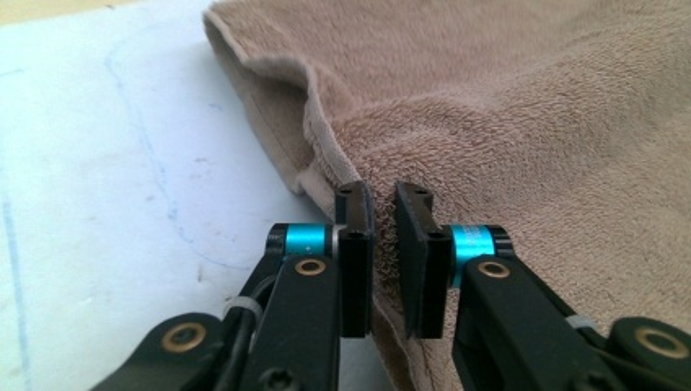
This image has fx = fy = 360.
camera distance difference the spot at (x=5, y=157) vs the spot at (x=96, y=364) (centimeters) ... 4
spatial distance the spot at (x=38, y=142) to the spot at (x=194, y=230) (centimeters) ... 9
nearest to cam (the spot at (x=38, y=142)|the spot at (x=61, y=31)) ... spot at (x=38, y=142)
